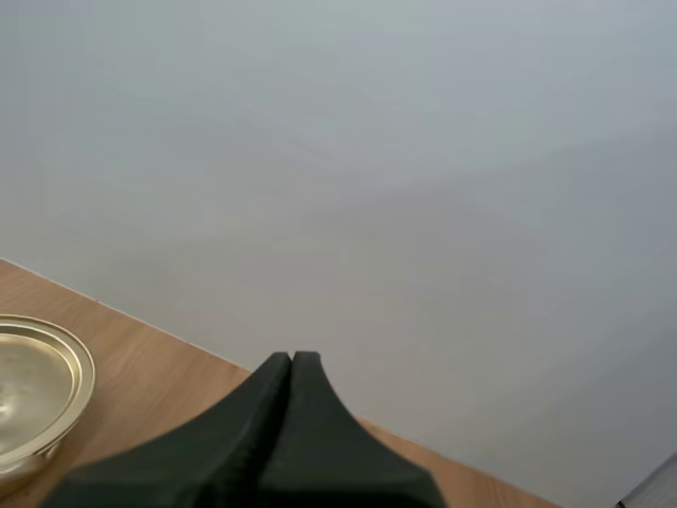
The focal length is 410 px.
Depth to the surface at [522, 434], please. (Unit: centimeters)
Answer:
Depth: 51.8 cm.
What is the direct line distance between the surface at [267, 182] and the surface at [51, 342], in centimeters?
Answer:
My estimate is 26.5 cm.
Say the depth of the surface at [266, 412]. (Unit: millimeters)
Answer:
Estimated at 80 mm.
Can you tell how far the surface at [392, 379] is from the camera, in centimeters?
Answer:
The depth is 51.9 cm.
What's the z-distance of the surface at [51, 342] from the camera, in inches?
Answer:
Approximately 15.6 in.
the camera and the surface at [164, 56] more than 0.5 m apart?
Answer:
no
